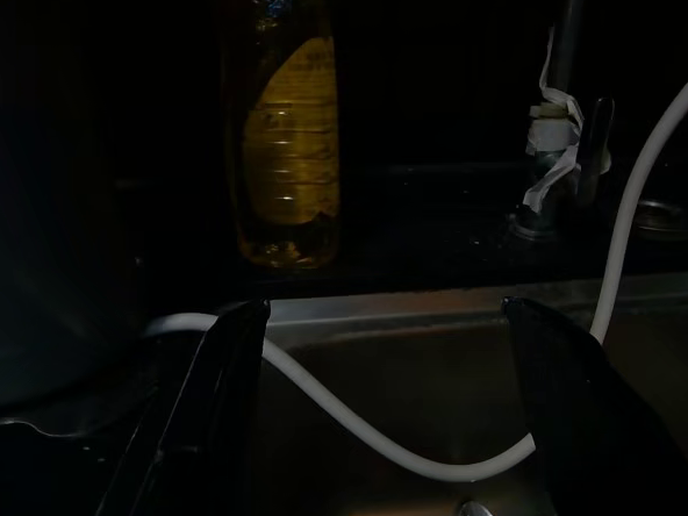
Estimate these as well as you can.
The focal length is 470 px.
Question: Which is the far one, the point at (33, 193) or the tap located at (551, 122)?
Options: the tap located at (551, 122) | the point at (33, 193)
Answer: the tap located at (551, 122)

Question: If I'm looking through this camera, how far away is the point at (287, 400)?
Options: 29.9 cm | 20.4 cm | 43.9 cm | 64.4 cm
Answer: 29.9 cm

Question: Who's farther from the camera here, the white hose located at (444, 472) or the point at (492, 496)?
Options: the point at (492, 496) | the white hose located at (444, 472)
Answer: the point at (492, 496)

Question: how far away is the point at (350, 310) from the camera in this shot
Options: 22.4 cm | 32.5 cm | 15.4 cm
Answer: 32.5 cm

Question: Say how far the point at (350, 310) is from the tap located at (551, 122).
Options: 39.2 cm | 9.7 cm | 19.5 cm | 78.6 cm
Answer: 19.5 cm

